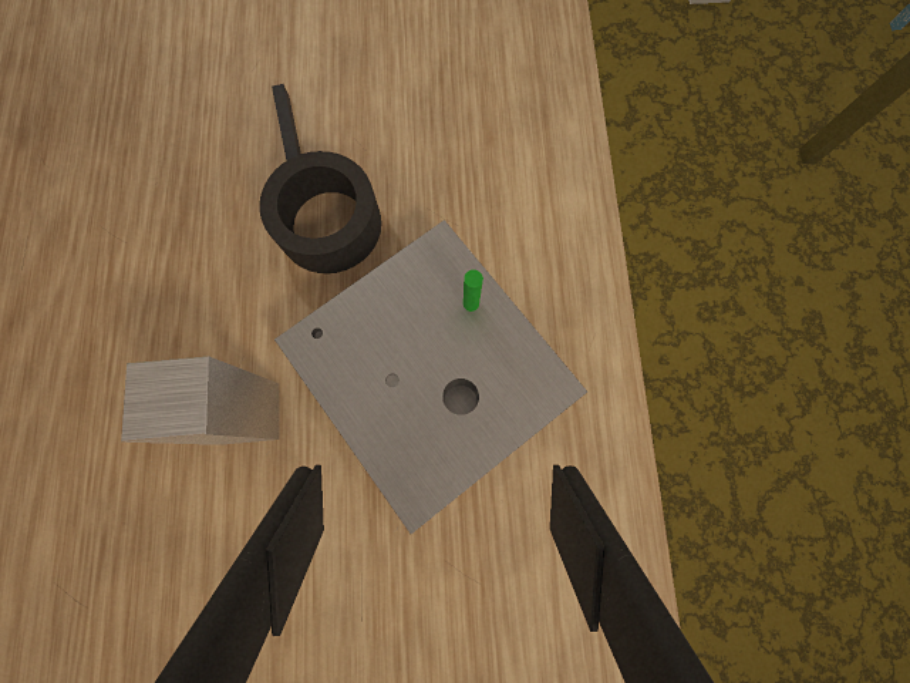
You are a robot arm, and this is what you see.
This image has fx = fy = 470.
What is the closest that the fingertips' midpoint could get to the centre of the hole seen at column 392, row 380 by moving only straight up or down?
8.8 centimeters
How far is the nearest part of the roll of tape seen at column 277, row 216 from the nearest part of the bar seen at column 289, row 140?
2.0 centimeters
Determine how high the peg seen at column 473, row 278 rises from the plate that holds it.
6.2 centimeters
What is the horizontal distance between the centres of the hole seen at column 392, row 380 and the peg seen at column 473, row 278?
9.7 centimeters
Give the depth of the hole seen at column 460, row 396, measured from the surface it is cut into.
4.4 centimeters
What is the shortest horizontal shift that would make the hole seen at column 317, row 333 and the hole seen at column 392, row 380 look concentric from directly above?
8.0 centimeters
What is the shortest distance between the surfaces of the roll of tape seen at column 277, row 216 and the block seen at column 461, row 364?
3.7 centimeters
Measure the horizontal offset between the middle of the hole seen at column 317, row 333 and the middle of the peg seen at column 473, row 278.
13.9 centimeters
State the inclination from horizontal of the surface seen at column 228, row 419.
90°
